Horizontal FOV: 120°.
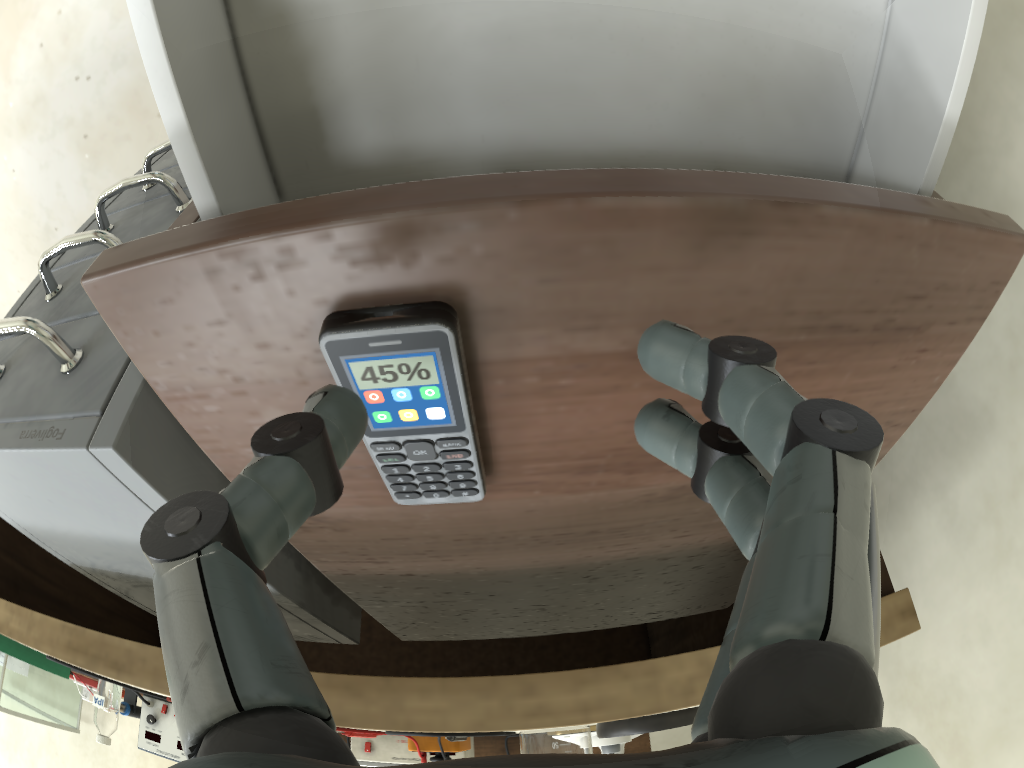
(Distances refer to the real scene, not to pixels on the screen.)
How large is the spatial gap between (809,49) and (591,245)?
7.22 inches

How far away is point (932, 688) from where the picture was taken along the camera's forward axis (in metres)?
0.500

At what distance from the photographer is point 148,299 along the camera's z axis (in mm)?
142

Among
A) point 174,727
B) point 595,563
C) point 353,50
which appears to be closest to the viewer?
point 353,50

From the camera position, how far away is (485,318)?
163 mm

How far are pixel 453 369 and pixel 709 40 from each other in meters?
0.195

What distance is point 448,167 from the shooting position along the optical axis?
22.8 centimetres

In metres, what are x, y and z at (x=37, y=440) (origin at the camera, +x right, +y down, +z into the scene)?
(-0.267, 0.032, 0.180)

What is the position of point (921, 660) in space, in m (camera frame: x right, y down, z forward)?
(0.726, 0.490, 0.548)

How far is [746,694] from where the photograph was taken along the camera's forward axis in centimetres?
3.6

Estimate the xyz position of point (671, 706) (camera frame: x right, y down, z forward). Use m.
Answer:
(0.096, 0.194, 0.239)

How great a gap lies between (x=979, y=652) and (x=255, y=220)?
0.971 m

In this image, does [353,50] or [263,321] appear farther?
[353,50]

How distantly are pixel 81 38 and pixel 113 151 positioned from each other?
0.221 metres

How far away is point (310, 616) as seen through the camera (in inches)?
15.02

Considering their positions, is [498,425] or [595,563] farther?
[595,563]

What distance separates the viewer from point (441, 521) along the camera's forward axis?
277 millimetres

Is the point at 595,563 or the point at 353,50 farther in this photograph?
the point at 595,563

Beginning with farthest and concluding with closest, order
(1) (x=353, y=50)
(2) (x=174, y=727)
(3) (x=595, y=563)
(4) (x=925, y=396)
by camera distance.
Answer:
(2) (x=174, y=727)
(3) (x=595, y=563)
(4) (x=925, y=396)
(1) (x=353, y=50)

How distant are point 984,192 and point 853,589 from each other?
791mm

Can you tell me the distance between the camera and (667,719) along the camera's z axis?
0.886ft

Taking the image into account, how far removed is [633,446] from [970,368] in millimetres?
689

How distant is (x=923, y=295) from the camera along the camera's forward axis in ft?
0.525
